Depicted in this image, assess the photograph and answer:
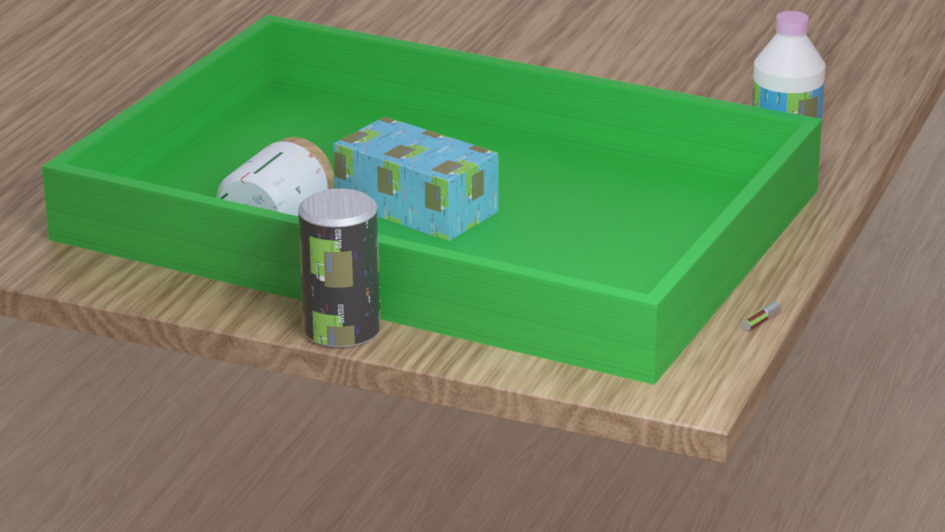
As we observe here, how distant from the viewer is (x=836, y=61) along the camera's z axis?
2652mm

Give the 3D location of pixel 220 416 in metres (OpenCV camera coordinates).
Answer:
(-0.326, 0.194, 3.241)

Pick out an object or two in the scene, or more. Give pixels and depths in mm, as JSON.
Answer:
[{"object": "can", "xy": [339, 267], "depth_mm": 2078}]

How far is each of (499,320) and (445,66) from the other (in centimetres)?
46.0

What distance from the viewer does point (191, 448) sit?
3173 millimetres

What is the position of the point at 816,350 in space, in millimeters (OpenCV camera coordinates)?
(463, 114, 3381)

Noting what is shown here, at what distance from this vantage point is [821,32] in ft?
8.93

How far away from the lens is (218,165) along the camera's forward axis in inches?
95.71

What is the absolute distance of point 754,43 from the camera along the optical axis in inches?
106.23

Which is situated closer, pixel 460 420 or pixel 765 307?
pixel 765 307

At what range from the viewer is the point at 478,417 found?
3233 millimetres

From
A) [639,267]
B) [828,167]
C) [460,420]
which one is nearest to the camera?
[639,267]

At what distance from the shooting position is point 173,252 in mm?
2237

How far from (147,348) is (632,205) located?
3.988 feet

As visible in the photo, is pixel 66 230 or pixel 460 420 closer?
pixel 66 230

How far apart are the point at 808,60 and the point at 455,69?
35.8cm

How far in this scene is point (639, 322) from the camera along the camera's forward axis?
204.2 cm

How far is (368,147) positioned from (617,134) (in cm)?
26.5
